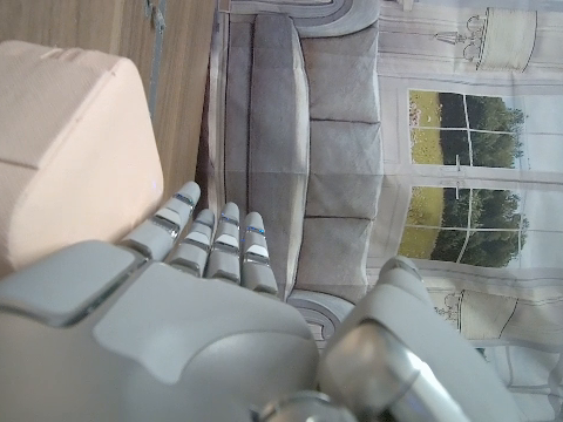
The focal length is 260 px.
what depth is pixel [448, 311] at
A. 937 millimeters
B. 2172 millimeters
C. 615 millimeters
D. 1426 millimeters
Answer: C
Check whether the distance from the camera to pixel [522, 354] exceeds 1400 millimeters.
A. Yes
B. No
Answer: B
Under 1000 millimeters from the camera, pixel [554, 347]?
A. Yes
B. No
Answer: A
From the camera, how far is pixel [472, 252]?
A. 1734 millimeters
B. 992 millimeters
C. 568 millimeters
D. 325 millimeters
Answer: C
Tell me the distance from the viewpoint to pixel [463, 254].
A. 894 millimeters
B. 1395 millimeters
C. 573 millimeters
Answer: C
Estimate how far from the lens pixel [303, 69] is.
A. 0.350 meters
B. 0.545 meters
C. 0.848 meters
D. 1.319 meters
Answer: B
